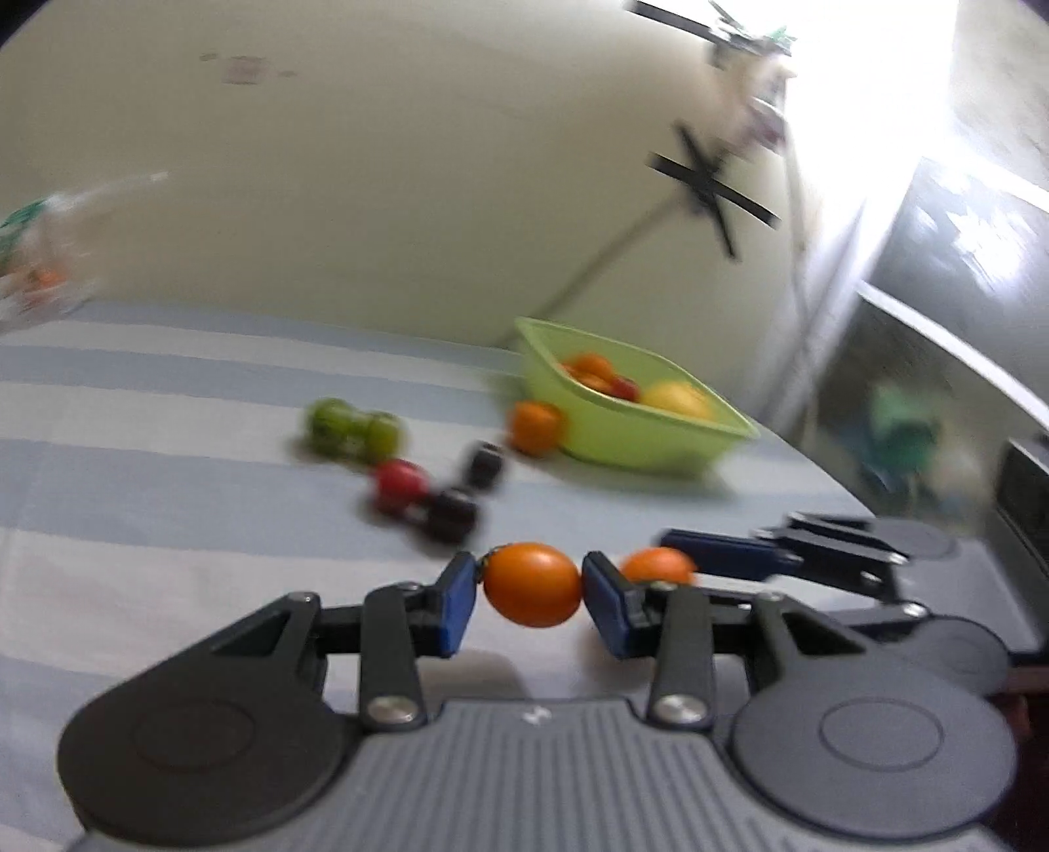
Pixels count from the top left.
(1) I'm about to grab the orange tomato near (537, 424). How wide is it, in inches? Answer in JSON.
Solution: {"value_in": 1.4}
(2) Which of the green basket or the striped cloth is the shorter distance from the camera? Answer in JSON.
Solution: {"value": "striped cloth"}
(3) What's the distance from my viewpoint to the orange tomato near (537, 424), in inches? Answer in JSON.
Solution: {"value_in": 12.0}
